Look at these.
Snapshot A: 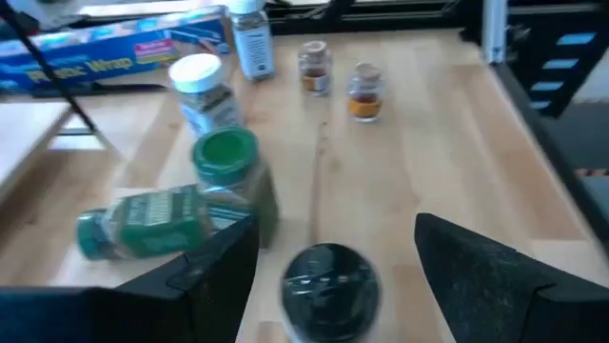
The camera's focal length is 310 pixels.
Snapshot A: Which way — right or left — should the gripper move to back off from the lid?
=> right
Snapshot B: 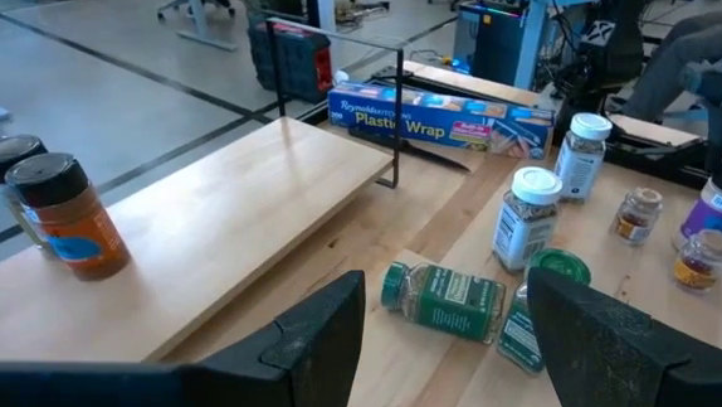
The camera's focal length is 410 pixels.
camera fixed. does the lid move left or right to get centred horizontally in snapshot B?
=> left
